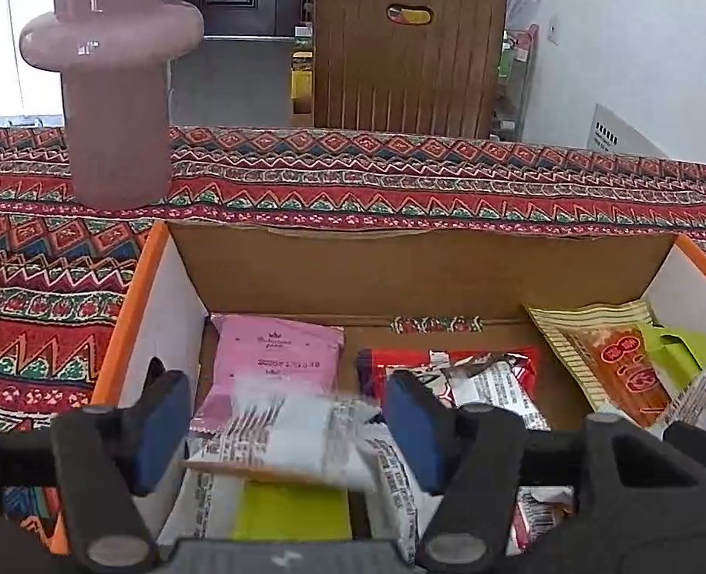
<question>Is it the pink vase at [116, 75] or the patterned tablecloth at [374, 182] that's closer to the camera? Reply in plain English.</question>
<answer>Of the pink vase at [116, 75] and the patterned tablecloth at [374, 182], the one in front from the camera's view is the pink vase.</answer>
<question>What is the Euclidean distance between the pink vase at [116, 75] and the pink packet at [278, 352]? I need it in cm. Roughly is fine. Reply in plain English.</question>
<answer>The vector from the pink vase at [116, 75] to the pink packet at [278, 352] has a length of 25 cm.</answer>
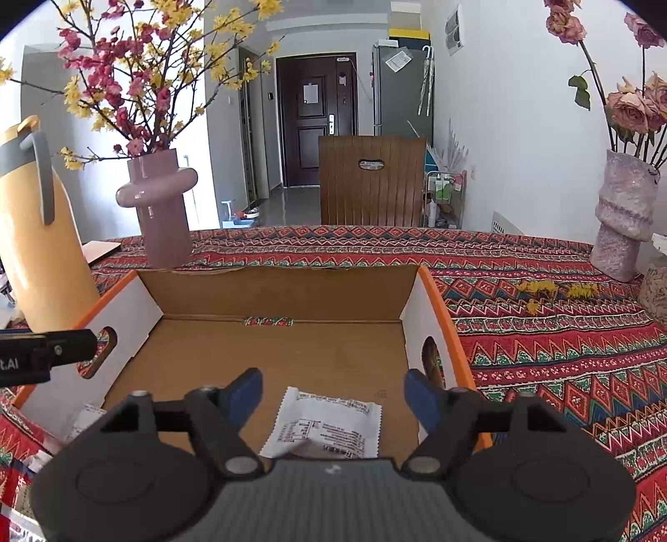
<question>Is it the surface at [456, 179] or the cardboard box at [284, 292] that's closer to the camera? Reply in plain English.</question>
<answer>Of the surface at [456, 179] and the cardboard box at [284, 292], the one in front from the camera's view is the cardboard box at [284, 292].</answer>
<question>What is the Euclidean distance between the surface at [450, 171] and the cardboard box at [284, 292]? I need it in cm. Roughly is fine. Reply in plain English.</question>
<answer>The vector from the surface at [450, 171] to the cardboard box at [284, 292] has a length of 220 cm.</answer>
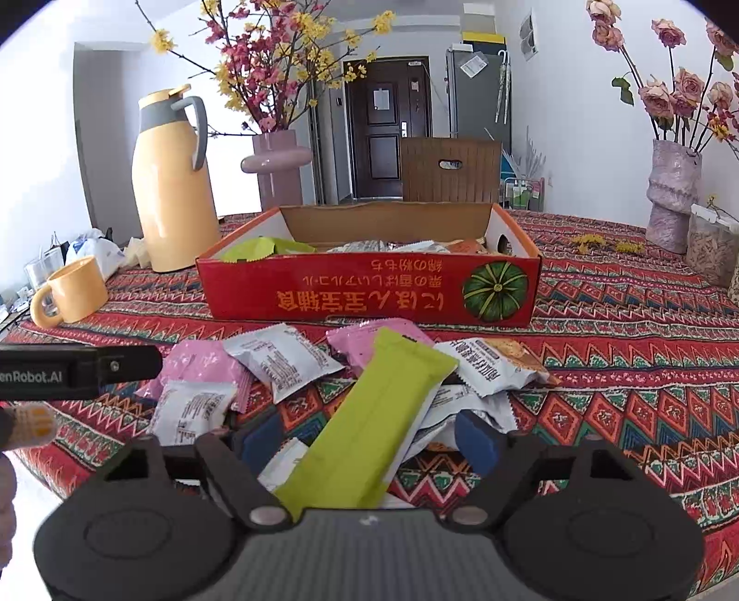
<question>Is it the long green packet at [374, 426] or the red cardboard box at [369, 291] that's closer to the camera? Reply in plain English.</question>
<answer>Of the long green packet at [374, 426] and the red cardboard box at [369, 291], the one in front from the camera's view is the long green packet.</answer>
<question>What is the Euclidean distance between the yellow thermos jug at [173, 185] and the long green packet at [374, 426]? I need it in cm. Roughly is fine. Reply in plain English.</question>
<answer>The vector from the yellow thermos jug at [173, 185] to the long green packet at [374, 426] has a length of 50 cm.</answer>
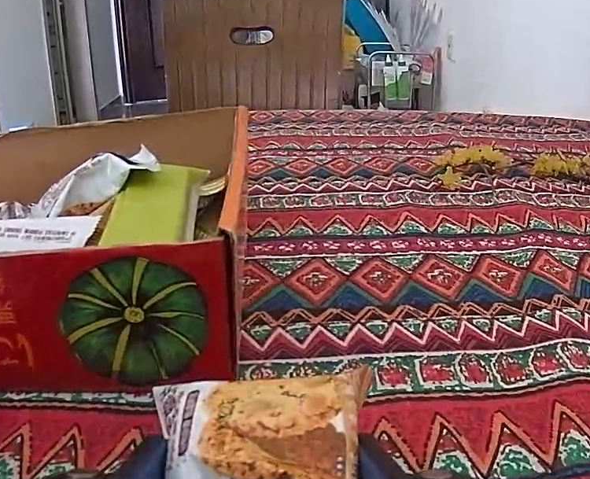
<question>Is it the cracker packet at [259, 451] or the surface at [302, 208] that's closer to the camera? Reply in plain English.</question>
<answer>Of the cracker packet at [259, 451] and the surface at [302, 208], the one in front from the camera's view is the cracker packet at [259, 451].</answer>
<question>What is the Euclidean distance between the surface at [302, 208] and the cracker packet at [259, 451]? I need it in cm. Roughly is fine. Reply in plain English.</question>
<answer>The vector from the surface at [302, 208] to the cracker packet at [259, 451] has a length of 30 cm.</answer>
